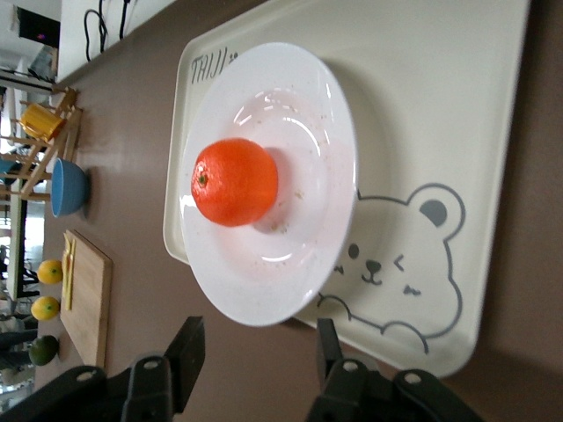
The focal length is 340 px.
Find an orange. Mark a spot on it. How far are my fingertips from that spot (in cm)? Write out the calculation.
Where the fingertips would meet: pixel (261, 336), depth ≈ 16.4 cm
Orange: pixel (234, 181), depth ≈ 25.8 cm
Forward = object depth − fingertip depth = 25.8 − 16.4 = 9.4 cm
Right of the fingertips ≈ -2.7 cm
Down from the fingertips ≈ -8.3 cm
Straight-line distance = √(forward² + right² + down²) = √(9.4² + (-2.7)² + (-8.3)²) = 12.8 cm
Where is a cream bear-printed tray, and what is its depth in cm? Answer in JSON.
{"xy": [422, 132], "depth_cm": 21.0}
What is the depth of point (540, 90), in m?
0.17
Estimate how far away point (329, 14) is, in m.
0.27
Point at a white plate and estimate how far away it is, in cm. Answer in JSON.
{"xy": [299, 105], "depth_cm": 26.5}
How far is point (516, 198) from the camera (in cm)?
17.4
